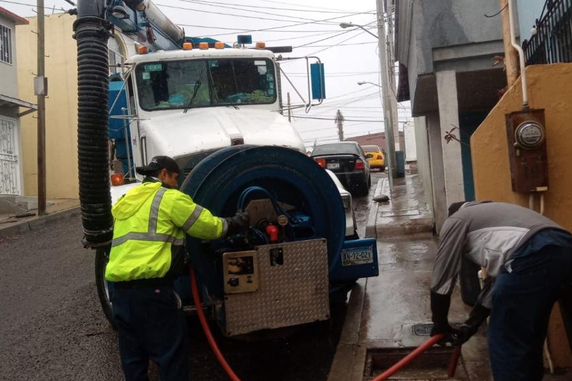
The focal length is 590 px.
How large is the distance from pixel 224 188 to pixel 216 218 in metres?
0.54

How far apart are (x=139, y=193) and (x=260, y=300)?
111 centimetres

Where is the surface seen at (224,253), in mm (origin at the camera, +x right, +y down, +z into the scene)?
(-414, 425, 3964)

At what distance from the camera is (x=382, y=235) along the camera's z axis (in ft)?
31.4

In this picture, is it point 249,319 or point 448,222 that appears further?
point 249,319

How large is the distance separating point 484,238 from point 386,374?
1.00m

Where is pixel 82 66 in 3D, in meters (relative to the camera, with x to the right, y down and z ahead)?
(-1.74, -1.06, 5.01)

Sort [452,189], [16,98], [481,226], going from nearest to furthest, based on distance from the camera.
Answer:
[481,226] < [452,189] < [16,98]

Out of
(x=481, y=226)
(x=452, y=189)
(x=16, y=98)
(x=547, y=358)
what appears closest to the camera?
(x=481, y=226)

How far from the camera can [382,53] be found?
58.4 feet

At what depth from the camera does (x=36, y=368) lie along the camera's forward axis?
195 inches

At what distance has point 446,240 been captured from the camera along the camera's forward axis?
3.35 m

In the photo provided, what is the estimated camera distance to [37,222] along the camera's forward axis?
14750 mm

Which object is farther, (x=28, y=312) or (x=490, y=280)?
(x=28, y=312)

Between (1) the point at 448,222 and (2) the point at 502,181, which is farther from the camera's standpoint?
(2) the point at 502,181

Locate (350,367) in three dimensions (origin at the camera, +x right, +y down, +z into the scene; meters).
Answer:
(0.49, 1.33, 4.41)

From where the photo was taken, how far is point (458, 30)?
740 centimetres

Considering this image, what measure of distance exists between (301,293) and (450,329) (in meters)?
1.13

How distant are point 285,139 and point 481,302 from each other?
3.15m

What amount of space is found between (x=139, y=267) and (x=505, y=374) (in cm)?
216

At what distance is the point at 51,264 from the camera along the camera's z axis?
9178 mm

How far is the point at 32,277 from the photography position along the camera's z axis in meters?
8.34

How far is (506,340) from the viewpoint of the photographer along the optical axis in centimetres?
314
